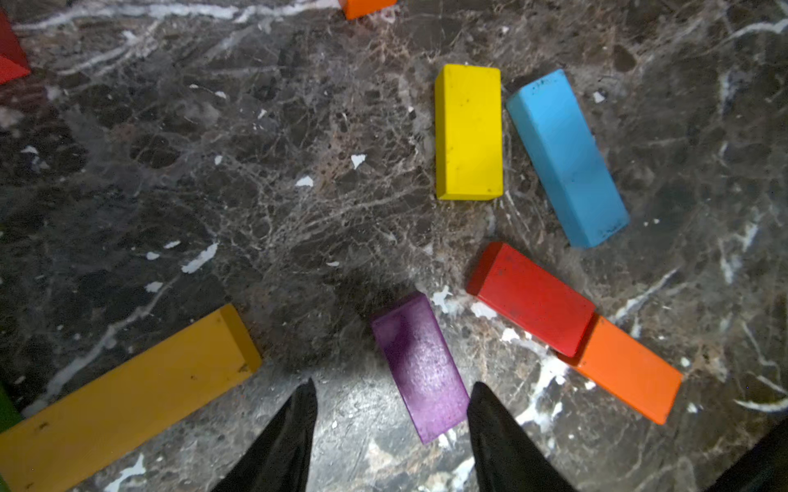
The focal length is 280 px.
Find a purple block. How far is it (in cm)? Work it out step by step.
Pixel: (420, 367)
Opposite edges: (395, 305), (451, 428)
Size in pixels = sqrt((451 - 395)**2 + (428 - 305)**2) = 135 px
True size ~ 6.1 cm
Distance = focal length * true size / size in pixels = 280 * 6.1 / 135 = 12.7 cm
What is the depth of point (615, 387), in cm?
14.4
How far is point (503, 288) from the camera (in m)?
0.136
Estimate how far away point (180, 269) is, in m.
0.126
